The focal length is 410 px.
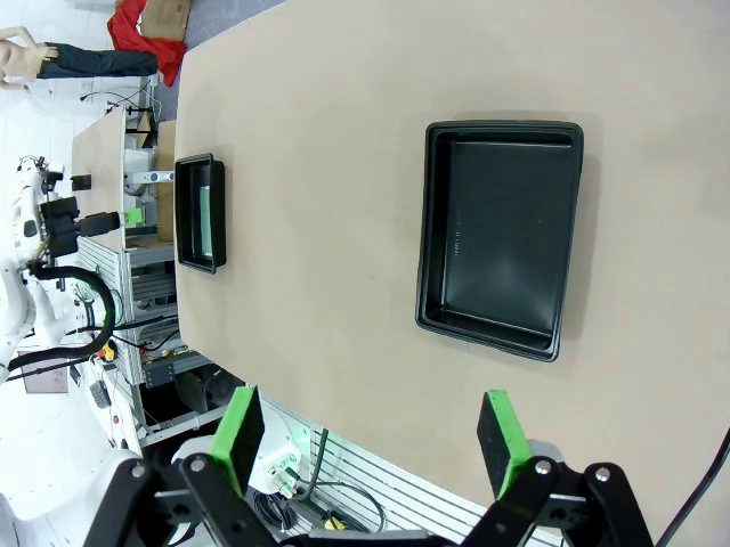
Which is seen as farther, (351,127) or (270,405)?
(270,405)

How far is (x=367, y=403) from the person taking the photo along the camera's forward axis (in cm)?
48.3

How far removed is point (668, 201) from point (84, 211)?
2332 millimetres

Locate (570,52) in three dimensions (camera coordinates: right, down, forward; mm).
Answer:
(174, -196, 276)

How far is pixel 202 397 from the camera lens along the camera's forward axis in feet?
7.399

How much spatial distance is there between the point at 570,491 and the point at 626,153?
0.940ft

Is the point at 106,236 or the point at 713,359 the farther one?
the point at 106,236

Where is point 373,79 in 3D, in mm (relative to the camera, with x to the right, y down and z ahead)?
(9, -224, 408)

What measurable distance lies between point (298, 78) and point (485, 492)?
0.548 m

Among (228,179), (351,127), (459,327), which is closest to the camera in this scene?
(459,327)

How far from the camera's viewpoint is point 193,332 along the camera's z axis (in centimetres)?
75.6

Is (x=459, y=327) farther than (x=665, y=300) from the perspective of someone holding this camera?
Yes

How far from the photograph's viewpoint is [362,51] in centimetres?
41.0

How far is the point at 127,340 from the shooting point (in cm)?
154.0

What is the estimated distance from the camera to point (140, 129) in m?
2.724

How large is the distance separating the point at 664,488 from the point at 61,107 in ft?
11.668

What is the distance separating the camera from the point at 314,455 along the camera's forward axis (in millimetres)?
771

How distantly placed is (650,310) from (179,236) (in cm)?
70.4

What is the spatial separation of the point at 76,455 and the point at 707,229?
351.2cm

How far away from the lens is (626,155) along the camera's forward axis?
10.53 inches

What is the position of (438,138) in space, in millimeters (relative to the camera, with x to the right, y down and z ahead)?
(65, -129, 344)

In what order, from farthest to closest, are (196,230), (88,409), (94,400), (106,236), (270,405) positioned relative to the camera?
(88,409) > (94,400) > (106,236) > (270,405) > (196,230)

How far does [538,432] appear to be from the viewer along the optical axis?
13.73 inches
